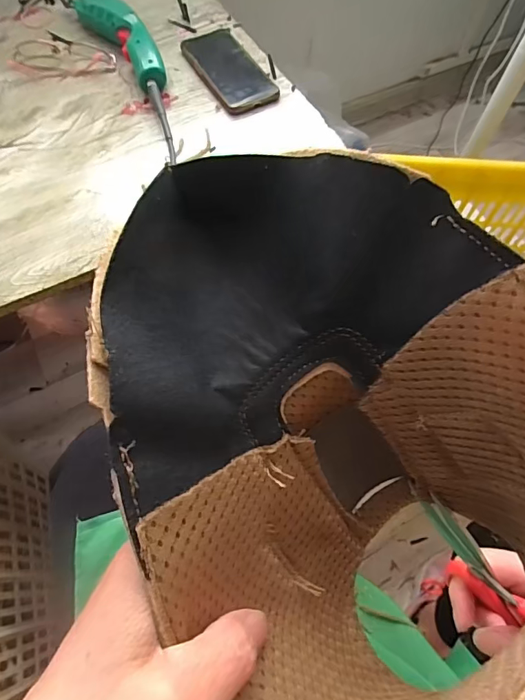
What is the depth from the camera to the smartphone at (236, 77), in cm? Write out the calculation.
Opposite edges: (201, 35), (259, 107)
Real span across the line of sight ≈ 12.5 cm
Span in the image = √((259 − 201)² + (107 − 35)²) = 92 px
Focal length ≈ 430 px
Depth = focal length × real span / span in the image = 430 × 12.5 / 92 = 58.4 cm
